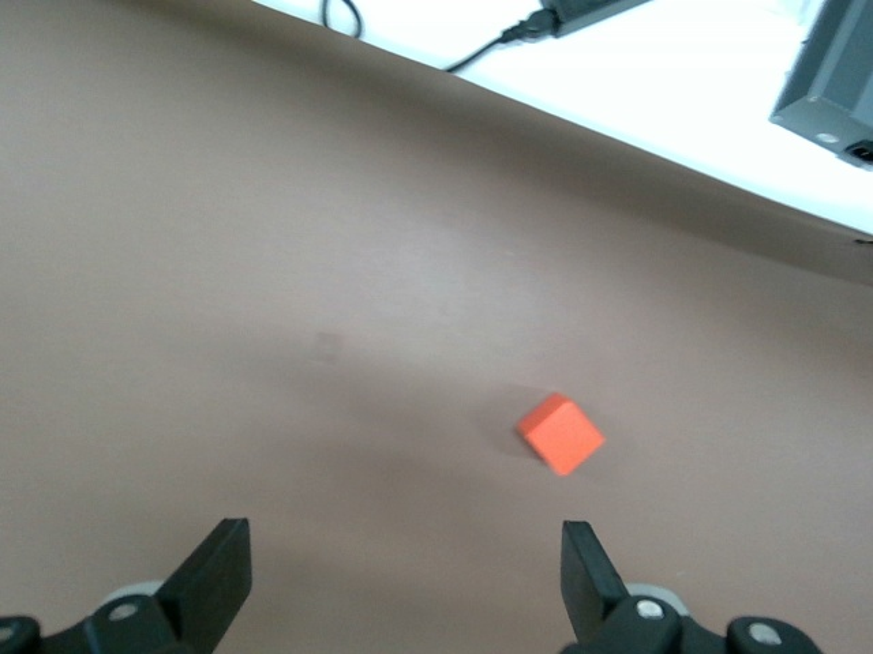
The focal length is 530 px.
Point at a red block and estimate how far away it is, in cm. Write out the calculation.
Pixel: (562, 435)
Endpoints: (537, 406), (583, 460)
Apparent span = √((583 - 537)² + (460 - 406)²) = 71 px
True span ≈ 6.3 cm
Distance = focal length · true span / apparent span = 530 · 6.3 / 71 = 47.0 cm
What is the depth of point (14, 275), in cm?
48.7
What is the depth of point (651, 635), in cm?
9.7
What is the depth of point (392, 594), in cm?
51.3
